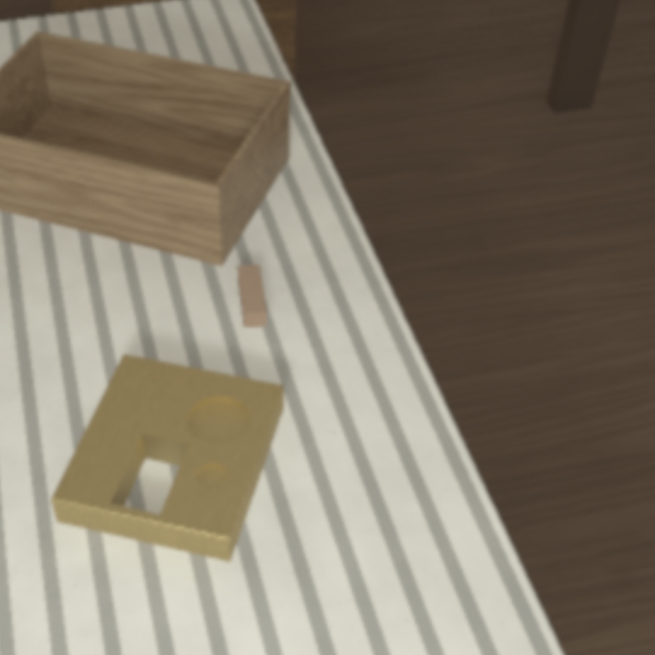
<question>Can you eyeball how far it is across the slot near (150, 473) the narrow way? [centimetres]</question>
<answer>approx. 3.7 cm</answer>
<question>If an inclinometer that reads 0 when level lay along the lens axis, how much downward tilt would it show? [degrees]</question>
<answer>approx. 44°</answer>
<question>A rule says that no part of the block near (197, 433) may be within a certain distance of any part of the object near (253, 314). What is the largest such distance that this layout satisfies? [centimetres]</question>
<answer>approx. 8.0 cm</answer>
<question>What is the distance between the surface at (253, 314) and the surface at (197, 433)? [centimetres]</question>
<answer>approx. 14.4 cm</answer>
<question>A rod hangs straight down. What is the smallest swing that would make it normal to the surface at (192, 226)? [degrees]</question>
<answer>approx. 90°</answer>
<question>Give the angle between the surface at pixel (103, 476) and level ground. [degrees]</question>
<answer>approx. 0°</answer>
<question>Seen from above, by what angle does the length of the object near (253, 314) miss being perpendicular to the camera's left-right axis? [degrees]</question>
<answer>approx. 10°</answer>
